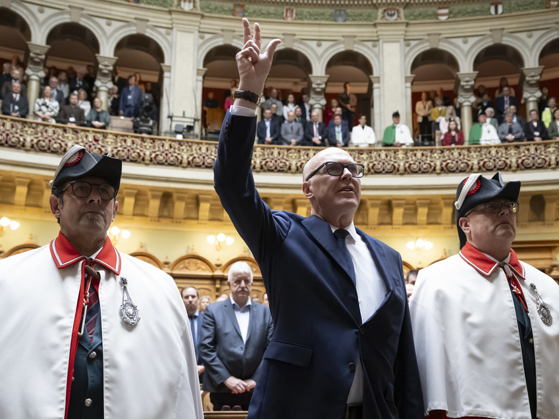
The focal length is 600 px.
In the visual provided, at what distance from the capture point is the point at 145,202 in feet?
41.8

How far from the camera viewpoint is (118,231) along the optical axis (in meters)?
12.4

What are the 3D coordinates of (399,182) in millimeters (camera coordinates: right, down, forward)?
(2562, -572, 12750)

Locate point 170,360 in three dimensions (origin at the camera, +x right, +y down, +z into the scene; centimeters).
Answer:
(-33, 46, 185)

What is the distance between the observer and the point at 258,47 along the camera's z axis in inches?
76.3

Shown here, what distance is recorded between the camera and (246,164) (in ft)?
6.11

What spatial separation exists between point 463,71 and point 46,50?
9.69 metres

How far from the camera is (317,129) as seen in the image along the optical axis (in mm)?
13626

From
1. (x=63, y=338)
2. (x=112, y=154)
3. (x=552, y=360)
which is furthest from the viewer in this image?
(x=112, y=154)

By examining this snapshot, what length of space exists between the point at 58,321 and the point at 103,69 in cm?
1337

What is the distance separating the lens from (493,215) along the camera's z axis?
7.93ft

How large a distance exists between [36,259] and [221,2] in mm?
14071

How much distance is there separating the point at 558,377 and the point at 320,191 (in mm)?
1135

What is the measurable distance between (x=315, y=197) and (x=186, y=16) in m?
13.5

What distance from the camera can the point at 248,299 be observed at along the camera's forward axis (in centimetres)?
500

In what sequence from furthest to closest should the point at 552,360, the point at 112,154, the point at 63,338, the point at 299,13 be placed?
the point at 299,13 > the point at 112,154 > the point at 552,360 > the point at 63,338

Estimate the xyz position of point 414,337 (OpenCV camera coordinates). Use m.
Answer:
(0.54, 0.51, 2.40)

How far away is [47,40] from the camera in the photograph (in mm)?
15006

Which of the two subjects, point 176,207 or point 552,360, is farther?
point 176,207

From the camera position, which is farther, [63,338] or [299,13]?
[299,13]

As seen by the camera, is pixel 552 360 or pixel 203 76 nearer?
pixel 552 360

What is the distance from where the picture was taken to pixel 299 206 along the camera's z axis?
1317cm

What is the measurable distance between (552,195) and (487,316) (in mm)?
11303
